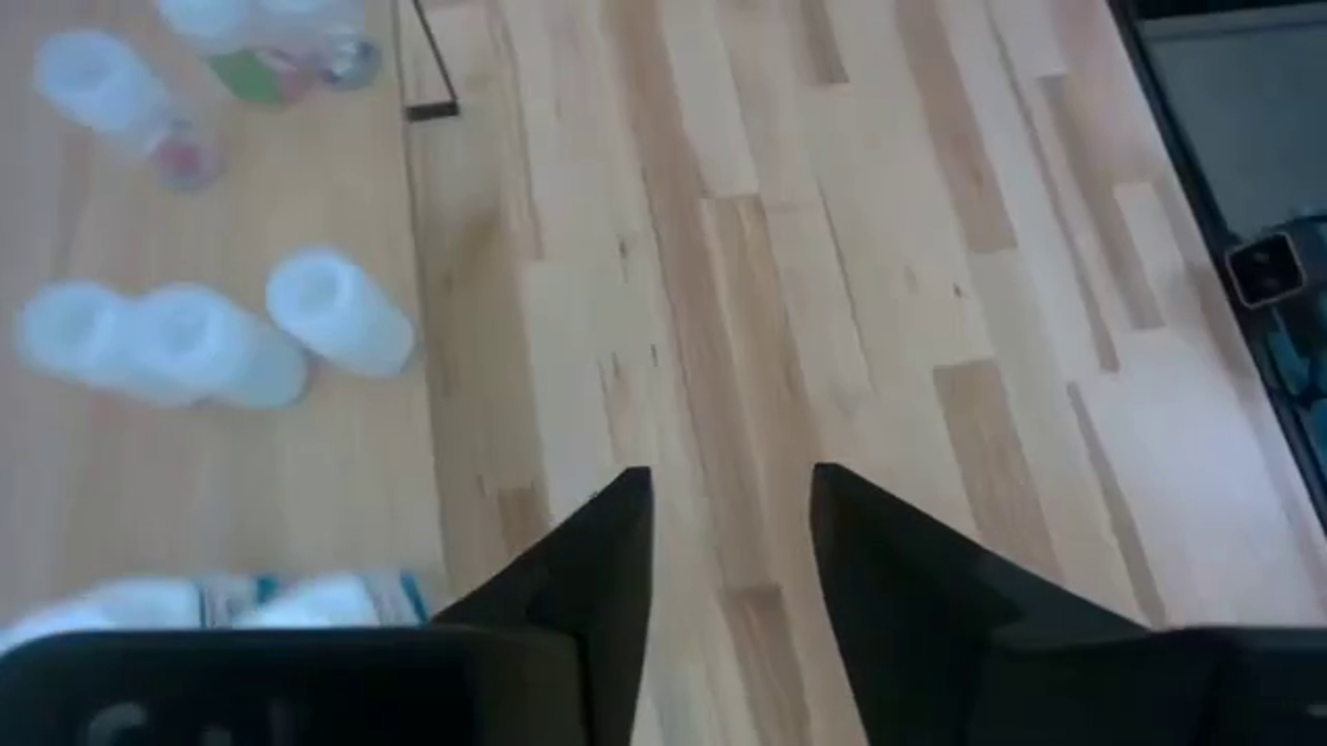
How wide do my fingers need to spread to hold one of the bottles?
3.6 cm
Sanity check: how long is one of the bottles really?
6.3 cm
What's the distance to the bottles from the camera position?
23.9 cm
